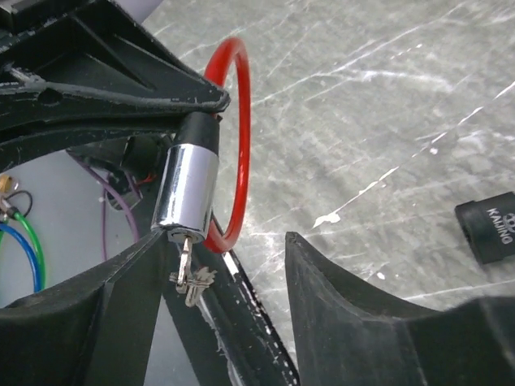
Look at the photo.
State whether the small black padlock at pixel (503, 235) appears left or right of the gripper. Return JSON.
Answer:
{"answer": "right"}
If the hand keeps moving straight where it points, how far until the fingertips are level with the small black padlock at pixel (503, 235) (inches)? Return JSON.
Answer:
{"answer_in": 3.4}
